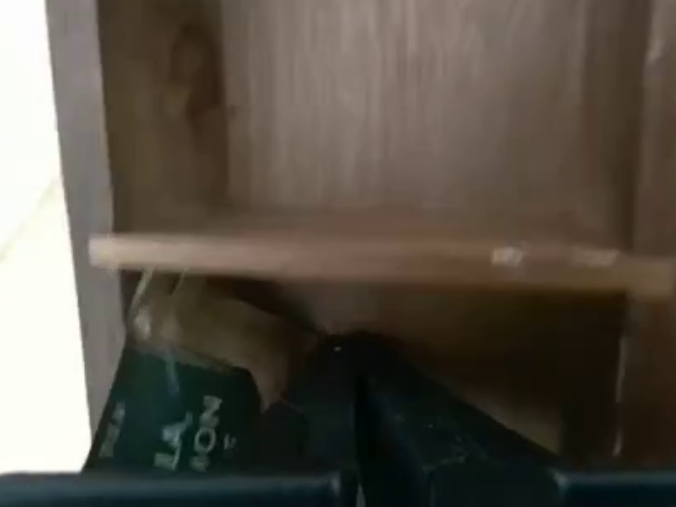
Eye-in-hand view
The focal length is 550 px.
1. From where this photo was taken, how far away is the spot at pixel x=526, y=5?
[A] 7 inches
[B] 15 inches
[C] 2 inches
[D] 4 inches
D
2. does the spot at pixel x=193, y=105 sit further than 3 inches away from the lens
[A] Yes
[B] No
A
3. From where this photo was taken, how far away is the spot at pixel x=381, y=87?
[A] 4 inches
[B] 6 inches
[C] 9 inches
A
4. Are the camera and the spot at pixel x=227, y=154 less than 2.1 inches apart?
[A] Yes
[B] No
B
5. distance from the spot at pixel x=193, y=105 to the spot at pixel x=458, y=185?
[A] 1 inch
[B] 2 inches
B
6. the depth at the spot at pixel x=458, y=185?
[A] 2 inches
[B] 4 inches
B
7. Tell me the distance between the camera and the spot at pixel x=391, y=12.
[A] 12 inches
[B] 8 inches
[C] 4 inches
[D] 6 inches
C
